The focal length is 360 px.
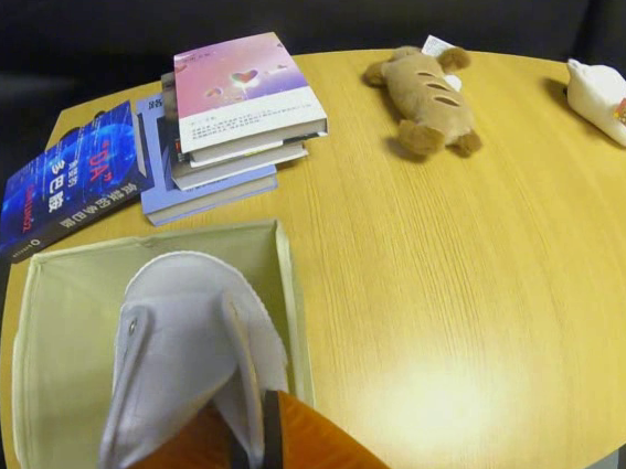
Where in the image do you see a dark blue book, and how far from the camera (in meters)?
[71, 179], 0.397 meters

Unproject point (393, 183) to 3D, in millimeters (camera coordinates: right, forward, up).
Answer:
(101, 439, 72)

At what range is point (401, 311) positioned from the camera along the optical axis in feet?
1.19

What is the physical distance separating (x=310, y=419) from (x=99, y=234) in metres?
0.41

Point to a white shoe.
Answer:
(179, 347)

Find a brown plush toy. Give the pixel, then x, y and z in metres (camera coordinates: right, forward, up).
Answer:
(427, 104), at (0.151, 0.422, 0.191)

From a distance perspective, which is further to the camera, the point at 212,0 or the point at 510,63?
the point at 510,63

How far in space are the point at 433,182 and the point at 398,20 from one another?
0.42m

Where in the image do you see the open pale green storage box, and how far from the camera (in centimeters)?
(64, 339), 23.4 centimeters

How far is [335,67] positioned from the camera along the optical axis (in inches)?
22.08

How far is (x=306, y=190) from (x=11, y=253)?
0.43 meters

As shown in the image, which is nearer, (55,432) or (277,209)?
(55,432)

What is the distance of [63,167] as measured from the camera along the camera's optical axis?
1.359ft

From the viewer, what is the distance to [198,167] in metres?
0.37

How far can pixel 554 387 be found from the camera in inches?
11.78

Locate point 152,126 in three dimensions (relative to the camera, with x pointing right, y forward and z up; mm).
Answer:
(-221, 458, 181)

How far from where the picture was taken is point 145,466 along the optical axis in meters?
0.07

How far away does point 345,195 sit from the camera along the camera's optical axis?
1.424ft

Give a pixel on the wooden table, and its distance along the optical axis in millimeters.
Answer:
(494, 285), 370 millimeters

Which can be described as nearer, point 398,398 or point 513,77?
point 398,398

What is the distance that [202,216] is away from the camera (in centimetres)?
41.9

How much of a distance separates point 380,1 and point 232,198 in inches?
20.29
